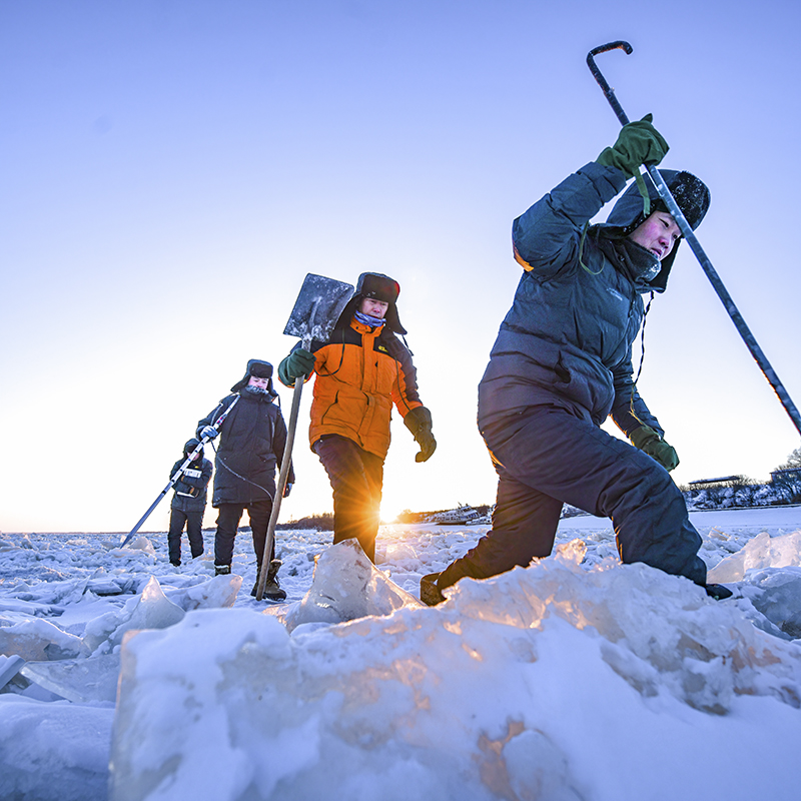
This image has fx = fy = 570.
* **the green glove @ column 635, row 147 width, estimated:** 0.1 m
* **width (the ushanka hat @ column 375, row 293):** 0.2 m
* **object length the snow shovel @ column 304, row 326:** 1.5 m
